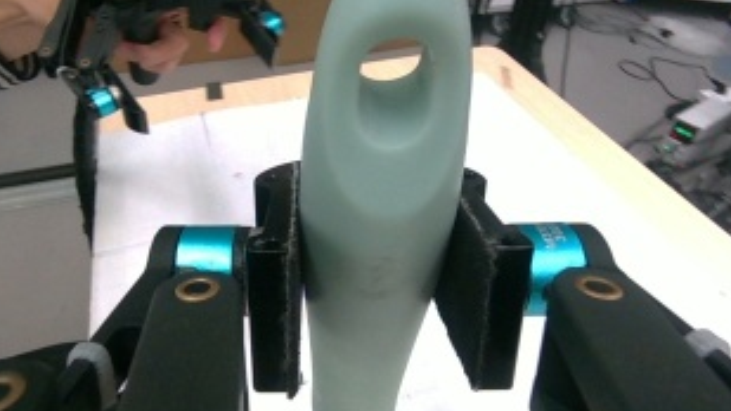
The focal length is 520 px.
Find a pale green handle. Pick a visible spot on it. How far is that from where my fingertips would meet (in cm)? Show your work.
Where the fingertips would meet: at (352, 215), depth ~ 11.2 cm
Pale green handle: at (384, 147), depth ~ 7.4 cm
Ahead = object depth - fingertip depth = 7.4 - 11.2 = -3.8 cm
Right of the fingertips ~ 0.1 cm
Down from the fingertips ~ -1.2 cm
Distance = sqrt(ahead**2 + right**2 + down**2) = sqrt((-3.8)**2 + 0.1**2 + (-1.2)**2) = 4.0 cm
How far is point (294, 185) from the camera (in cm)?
9.6
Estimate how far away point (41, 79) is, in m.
1.935
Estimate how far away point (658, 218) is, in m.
0.499
